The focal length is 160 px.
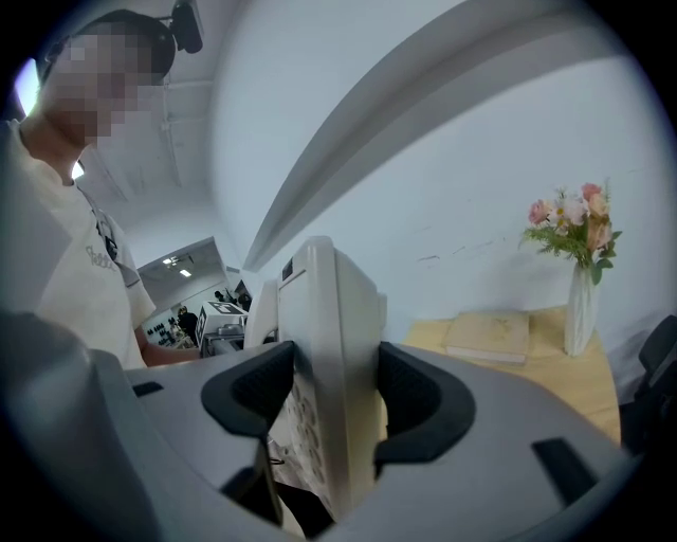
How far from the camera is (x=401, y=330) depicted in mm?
726

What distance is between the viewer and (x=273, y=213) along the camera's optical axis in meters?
0.89

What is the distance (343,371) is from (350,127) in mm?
632

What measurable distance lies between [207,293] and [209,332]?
702.4 cm

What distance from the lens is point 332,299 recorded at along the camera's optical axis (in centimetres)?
8.0

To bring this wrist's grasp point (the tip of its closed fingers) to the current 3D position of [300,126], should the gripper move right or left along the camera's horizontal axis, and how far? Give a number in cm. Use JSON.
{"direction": "left", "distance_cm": 11.6}

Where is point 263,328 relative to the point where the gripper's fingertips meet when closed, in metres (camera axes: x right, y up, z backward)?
(-0.054, 0.002, -0.014)

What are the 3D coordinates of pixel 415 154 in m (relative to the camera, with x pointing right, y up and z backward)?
(0.231, 0.339, -0.393)

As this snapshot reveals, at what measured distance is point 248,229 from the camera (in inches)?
47.92

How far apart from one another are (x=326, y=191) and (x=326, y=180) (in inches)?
1.90

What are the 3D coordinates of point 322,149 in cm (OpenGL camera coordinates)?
(-5.8, 42.5, -50.1)

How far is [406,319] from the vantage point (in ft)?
2.21

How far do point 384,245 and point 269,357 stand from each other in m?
0.59

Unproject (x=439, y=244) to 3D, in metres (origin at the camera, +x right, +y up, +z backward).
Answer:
(0.325, 0.075, -0.460)

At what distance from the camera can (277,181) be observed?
0.64 m

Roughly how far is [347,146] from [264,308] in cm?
64.3

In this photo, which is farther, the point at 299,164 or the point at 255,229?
the point at 255,229

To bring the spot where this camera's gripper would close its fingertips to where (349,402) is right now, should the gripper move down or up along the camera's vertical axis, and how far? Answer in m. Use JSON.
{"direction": "down", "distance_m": 0.019}

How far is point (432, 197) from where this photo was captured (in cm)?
41.8

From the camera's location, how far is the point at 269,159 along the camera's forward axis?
62.0 cm

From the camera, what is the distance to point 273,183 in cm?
67.2

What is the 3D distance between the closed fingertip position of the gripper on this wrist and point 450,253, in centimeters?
50.7

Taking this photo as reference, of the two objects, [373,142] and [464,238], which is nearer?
[464,238]

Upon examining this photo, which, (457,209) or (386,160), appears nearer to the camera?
(457,209)

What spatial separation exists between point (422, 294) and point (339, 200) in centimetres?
52.2

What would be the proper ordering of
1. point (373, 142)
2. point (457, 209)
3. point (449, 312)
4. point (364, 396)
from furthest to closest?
point (449, 312) → point (373, 142) → point (457, 209) → point (364, 396)

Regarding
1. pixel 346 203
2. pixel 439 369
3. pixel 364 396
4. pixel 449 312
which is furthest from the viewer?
pixel 346 203
